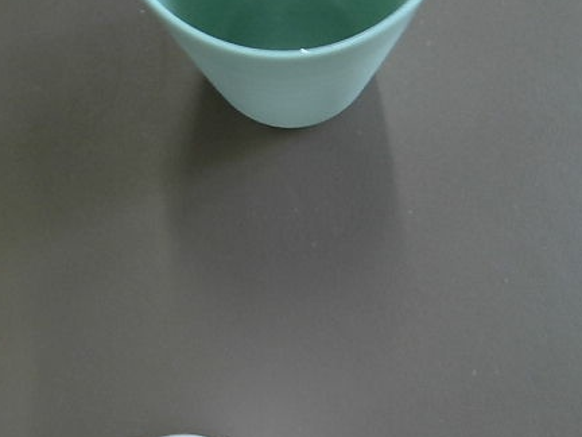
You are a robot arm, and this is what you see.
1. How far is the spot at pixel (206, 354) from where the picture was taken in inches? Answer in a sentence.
The spot at pixel (206, 354) lies at roughly 8.0 in from the camera.
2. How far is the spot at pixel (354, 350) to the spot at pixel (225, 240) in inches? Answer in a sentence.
A straight line from the spot at pixel (354, 350) to the spot at pixel (225, 240) would be 2.2 in long.
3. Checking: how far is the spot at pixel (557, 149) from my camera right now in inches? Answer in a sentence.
The estimated depth of the spot at pixel (557, 149) from the camera is 8.3 in.
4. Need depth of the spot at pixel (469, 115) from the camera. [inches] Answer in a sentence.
From where the picture was taken, the spot at pixel (469, 115) is about 8.4 in away.
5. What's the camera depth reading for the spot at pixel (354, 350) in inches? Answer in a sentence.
The spot at pixel (354, 350) has a depth from the camera of 8.0 in.
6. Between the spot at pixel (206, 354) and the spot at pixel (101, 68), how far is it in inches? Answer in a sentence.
Measured in 3D, the distance from the spot at pixel (101, 68) to the spot at pixel (206, 354) is 4.1 in.
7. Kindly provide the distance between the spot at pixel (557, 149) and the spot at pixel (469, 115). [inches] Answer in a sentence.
Measured in 3D, the distance from the spot at pixel (557, 149) to the spot at pixel (469, 115) is 1.3 in.
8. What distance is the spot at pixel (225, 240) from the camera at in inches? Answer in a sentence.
The spot at pixel (225, 240) has a depth from the camera of 8.2 in.
